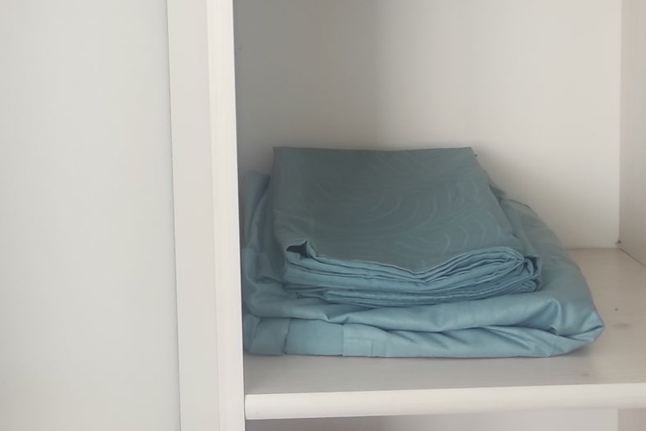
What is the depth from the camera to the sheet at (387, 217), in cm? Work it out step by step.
Opposite edges: (275, 250), (531, 253)
Real size parallel to the image plane ≈ 23.0 cm
Apparent size = √((531 - 275)² + (253 - 250)²) = 256 px
Focal length ≈ 1260 px
Distance = focal length × real size / apparent size = 1260 × 23.0 / 256 = 113.2 cm
